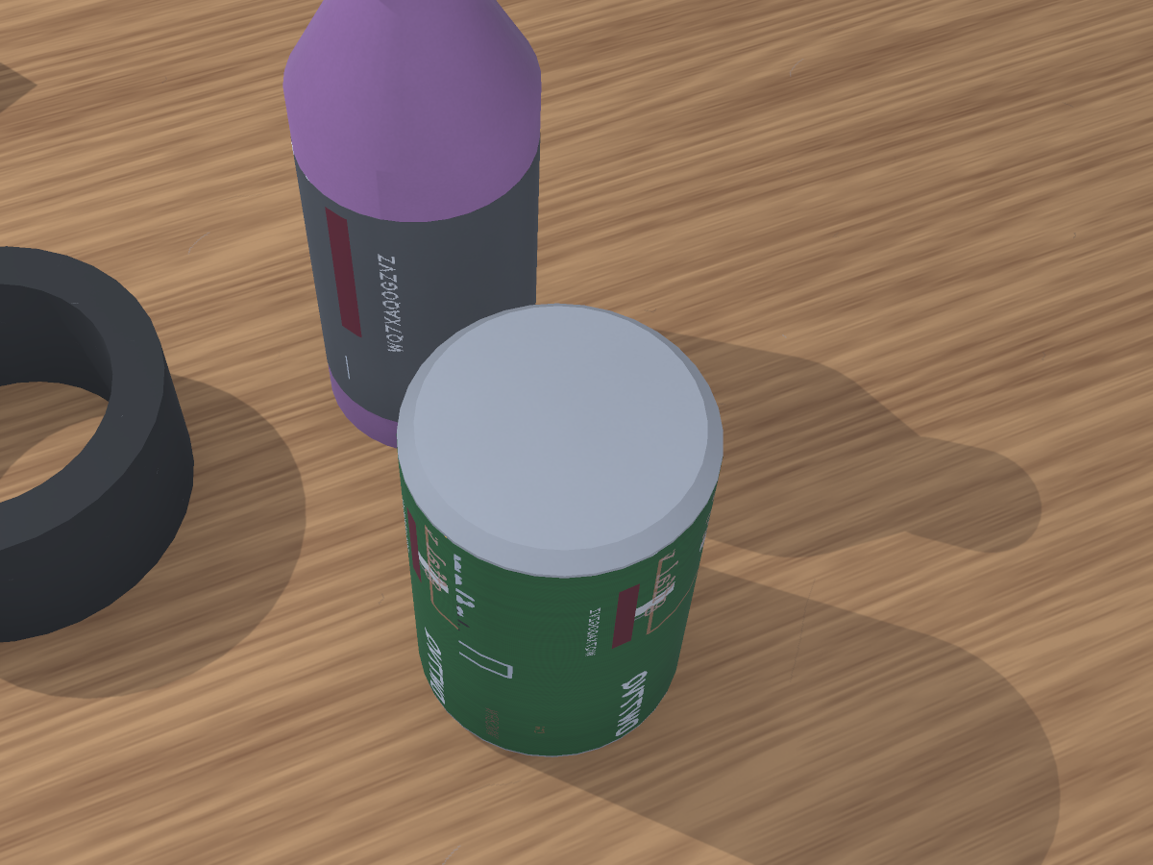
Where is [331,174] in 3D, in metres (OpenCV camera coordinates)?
(-0.060, -0.063, 0.372)

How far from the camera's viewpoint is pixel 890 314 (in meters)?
0.503

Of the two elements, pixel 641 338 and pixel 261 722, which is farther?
pixel 261 722

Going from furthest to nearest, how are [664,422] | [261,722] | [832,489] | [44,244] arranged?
[44,244], [832,489], [261,722], [664,422]

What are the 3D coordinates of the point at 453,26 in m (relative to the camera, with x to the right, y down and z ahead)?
(-0.028, -0.094, 0.352)

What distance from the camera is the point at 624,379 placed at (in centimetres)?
34.8

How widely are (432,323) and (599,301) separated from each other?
101mm

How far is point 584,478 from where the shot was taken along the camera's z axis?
33.3 centimetres

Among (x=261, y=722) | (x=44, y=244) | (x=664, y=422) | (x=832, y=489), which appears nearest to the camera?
(x=664, y=422)

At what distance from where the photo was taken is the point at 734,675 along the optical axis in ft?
1.406

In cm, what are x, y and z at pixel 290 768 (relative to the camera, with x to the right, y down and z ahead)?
(-7.7, 9.0, 40.8)

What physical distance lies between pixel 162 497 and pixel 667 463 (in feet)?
0.544

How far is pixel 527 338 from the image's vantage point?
0.354m

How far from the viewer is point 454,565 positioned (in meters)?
0.336

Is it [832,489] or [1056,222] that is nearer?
[832,489]

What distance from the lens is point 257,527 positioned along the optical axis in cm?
44.9

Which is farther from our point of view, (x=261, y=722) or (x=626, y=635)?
(x=261, y=722)

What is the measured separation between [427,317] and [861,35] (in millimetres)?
254

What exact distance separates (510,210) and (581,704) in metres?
0.127

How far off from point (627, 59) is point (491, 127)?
0.701ft

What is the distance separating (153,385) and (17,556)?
0.191ft

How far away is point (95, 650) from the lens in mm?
425

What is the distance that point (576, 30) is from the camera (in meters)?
0.573
